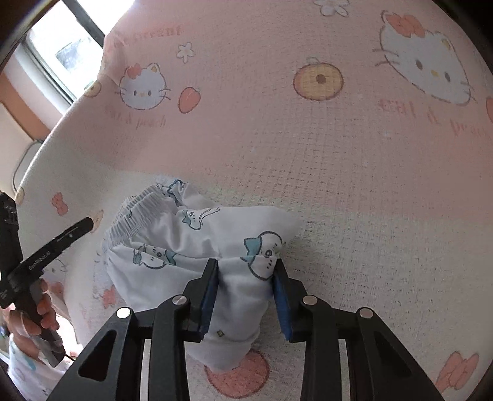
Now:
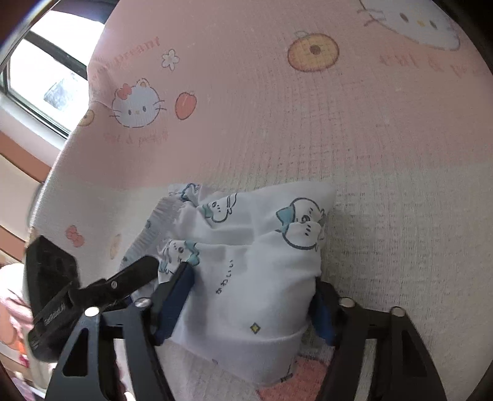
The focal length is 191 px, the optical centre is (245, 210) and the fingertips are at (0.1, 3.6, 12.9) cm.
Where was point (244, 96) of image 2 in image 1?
[245, 108]
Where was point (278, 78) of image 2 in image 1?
[279, 98]
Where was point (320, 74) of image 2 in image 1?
[318, 104]
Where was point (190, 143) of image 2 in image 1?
[186, 139]
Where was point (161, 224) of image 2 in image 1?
[141, 216]
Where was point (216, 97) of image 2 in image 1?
[219, 100]
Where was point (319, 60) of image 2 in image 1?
[321, 90]
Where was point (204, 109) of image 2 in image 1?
[205, 108]
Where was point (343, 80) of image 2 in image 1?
[338, 115]
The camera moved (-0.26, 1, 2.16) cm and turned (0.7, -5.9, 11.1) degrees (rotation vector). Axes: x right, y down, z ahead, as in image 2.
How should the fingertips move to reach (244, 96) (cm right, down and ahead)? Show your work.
In image 1: (245, 108)
Lens distortion: too large to triangulate
Estimated depth ≈ 21.2 cm
Right of the camera ≈ -0.2 cm
Down from the camera ≈ -14.6 cm
Offset = (right, down, depth) − fingertips = (-0.2, -14.6, 21.2) − (0.1, 3.6, 12.9) = (-0.3, -18.2, 8.3) cm
If I closed now, would that point be between the fingertips? no
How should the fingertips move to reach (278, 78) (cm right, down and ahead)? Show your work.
In image 1: (279, 98)
Lens distortion: too large to triangulate
Estimated depth ≈ 17.9 cm
Right of the camera ≈ 3.7 cm
Down from the camera ≈ -15.3 cm
Offset = (right, down, depth) − fingertips = (3.7, -15.3, 17.9) − (0.1, 3.6, 12.9) = (3.6, -18.9, 5.0) cm
If I closed now, would that point be between the fingertips? no
